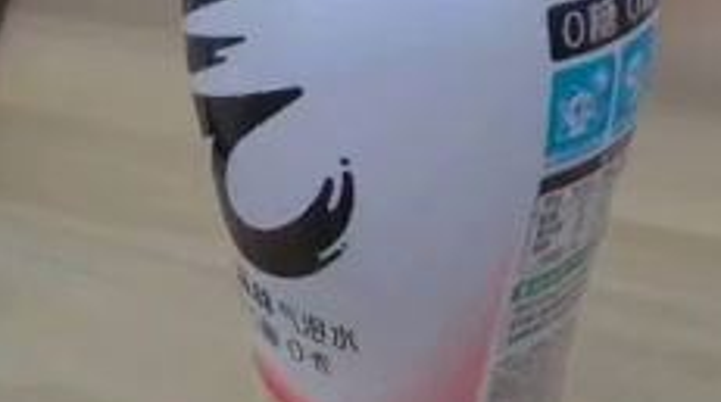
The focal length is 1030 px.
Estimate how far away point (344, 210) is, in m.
0.131
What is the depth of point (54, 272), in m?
0.337
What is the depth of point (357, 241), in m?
0.134
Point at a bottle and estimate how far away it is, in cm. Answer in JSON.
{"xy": [416, 182], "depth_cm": 12.6}
